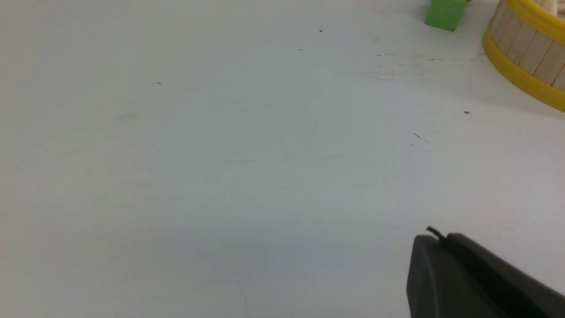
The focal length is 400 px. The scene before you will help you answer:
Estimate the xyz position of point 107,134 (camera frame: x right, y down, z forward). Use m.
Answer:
(-0.132, -0.022, 0.299)

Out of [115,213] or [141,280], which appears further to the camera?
[115,213]

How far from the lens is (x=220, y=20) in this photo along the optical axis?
0.435 meters

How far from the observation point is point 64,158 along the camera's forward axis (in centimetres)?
27.9

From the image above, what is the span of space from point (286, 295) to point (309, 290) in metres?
0.013

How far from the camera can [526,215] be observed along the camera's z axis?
272mm

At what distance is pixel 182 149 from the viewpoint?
0.960 feet

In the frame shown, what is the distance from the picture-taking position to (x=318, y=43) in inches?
16.39

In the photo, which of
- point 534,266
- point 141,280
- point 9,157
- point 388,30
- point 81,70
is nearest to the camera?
point 141,280

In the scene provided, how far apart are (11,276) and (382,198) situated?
0.737 feet

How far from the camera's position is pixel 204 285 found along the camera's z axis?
0.220 metres

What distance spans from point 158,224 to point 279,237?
0.075m

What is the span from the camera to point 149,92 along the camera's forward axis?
338mm

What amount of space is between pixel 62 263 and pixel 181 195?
77mm

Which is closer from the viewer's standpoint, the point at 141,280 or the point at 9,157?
the point at 141,280

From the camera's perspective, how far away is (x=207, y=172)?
27.8 cm

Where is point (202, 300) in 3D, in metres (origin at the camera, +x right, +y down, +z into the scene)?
(-0.044, 0.073, 0.214)

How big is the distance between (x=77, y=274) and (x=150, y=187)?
2.70 inches

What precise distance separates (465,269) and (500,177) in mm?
235

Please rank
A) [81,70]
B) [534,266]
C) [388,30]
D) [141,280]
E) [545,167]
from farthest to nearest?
1. [388,30]
2. [81,70]
3. [545,167]
4. [534,266]
5. [141,280]

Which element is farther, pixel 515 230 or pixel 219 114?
pixel 219 114

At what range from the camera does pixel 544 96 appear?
365mm

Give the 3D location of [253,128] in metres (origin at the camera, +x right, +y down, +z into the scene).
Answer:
(-0.025, -0.028, 0.315)
